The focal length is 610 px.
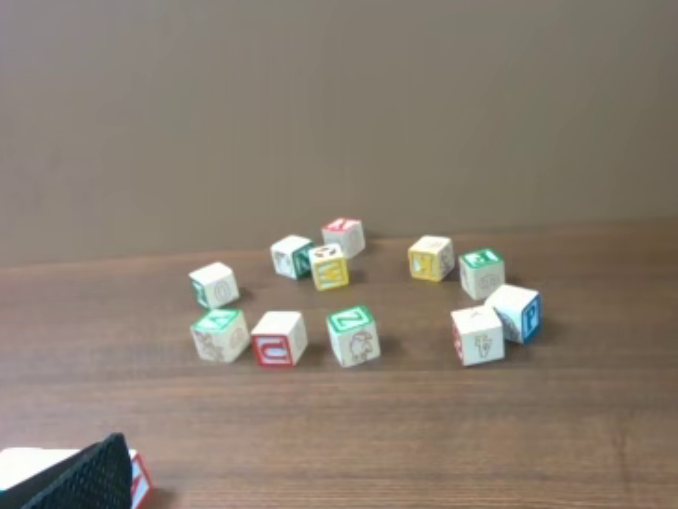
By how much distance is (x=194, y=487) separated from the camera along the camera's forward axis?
36.9 cm

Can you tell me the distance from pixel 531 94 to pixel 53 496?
550 millimetres

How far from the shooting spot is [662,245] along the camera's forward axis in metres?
0.519

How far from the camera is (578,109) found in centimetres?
54.9

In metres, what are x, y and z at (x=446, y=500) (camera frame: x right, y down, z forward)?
(0.058, 0.131, 0.318)

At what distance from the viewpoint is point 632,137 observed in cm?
54.9

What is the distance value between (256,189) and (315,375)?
27.2 centimetres

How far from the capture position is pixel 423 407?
1.274 ft

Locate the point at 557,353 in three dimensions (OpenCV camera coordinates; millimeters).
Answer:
(155, 70, 409)

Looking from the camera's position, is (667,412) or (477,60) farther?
(477,60)

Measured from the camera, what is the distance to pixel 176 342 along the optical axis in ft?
1.724

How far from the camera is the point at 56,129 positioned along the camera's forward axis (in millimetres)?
670

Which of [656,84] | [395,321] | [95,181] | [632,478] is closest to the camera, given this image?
[632,478]

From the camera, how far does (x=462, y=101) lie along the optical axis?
0.569 metres

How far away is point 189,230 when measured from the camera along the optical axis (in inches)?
27.39

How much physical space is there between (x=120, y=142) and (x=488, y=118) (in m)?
0.381

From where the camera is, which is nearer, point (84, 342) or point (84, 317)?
point (84, 342)

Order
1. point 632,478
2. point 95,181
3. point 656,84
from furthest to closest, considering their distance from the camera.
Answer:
point 95,181, point 656,84, point 632,478

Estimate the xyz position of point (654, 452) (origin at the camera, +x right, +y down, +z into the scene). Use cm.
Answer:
(17.5, 11.0, 31.3)

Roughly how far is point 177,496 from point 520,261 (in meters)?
0.343

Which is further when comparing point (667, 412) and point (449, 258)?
point (449, 258)

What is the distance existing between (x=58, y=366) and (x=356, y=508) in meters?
0.312

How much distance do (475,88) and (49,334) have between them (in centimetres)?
45.2
